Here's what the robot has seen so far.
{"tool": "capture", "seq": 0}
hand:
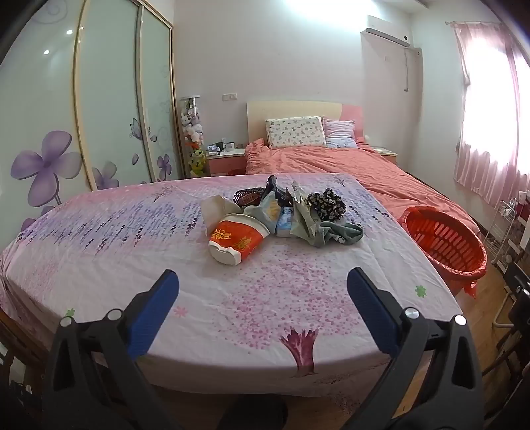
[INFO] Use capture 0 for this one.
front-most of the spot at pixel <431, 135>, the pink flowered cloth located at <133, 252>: pink flowered cloth located at <133, 252>
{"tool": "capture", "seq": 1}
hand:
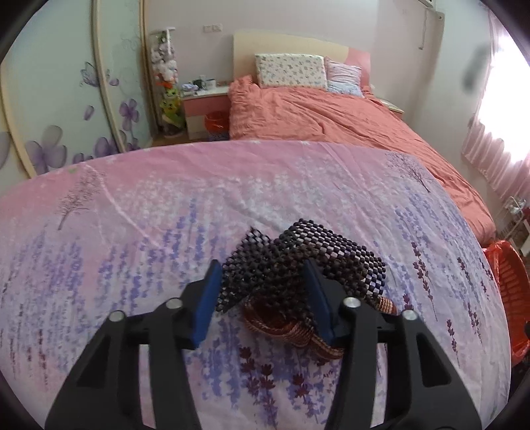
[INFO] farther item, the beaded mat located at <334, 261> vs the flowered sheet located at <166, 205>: flowered sheet
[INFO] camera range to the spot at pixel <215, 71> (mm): 1640
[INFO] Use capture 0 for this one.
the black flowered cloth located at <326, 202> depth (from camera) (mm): 397
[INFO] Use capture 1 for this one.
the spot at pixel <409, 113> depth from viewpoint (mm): 2188
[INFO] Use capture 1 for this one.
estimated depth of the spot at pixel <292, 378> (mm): 107
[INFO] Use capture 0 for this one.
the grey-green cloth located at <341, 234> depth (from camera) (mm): 350
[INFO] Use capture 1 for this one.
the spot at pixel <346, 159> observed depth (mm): 295
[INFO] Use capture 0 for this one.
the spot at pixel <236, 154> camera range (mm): 2162
